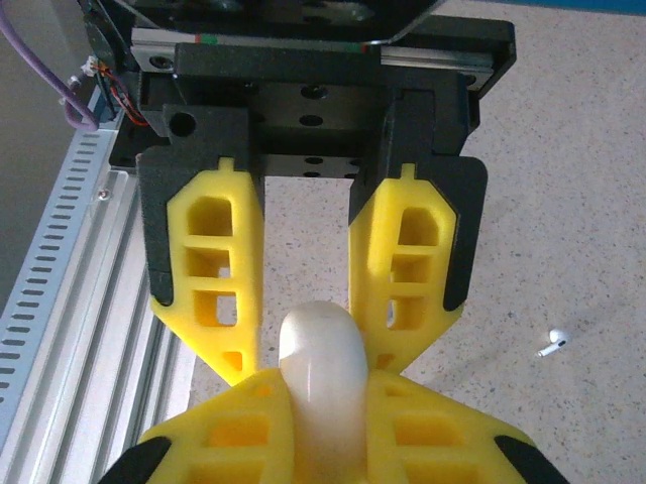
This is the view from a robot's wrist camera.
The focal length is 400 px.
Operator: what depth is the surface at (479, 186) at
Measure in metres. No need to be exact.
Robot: It's about 0.10 meters away.
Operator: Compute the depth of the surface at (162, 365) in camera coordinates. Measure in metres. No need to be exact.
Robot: The camera is 0.33 meters from the surface at (162, 365).
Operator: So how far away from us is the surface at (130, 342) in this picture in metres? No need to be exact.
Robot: I'd estimate 0.34 meters.
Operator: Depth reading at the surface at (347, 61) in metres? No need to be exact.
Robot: Looks like 0.09 meters.
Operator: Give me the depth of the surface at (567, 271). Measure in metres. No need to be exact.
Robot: Roughly 0.39 meters from the viewpoint.
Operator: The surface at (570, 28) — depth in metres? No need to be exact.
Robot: It's roughly 0.55 meters from the lens.
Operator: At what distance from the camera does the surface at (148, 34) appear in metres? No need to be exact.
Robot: 0.10 meters, roughly.
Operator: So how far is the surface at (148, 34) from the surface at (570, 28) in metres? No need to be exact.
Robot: ~0.64 meters
